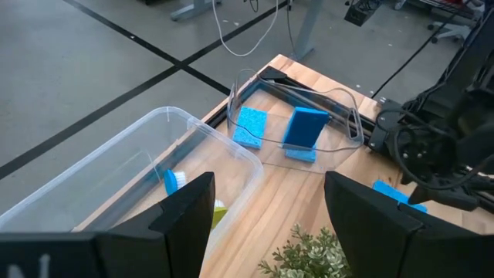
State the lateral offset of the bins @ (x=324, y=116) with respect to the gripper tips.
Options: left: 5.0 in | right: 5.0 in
right: 5.0 in
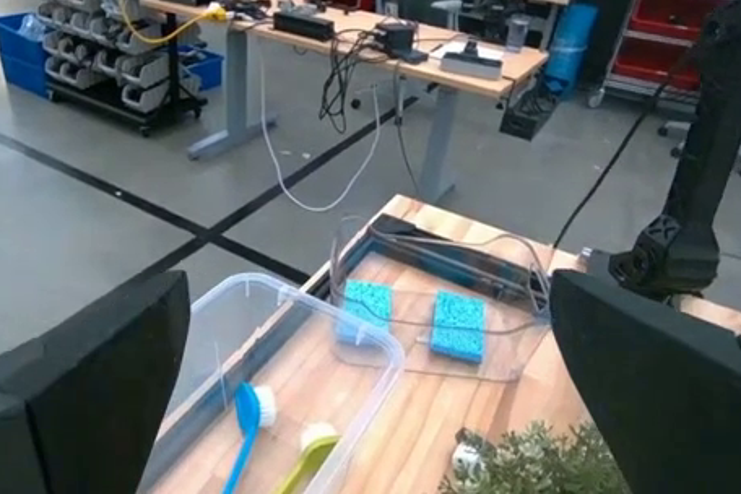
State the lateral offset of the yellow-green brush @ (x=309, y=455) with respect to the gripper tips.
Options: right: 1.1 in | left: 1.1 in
left: 1.1 in
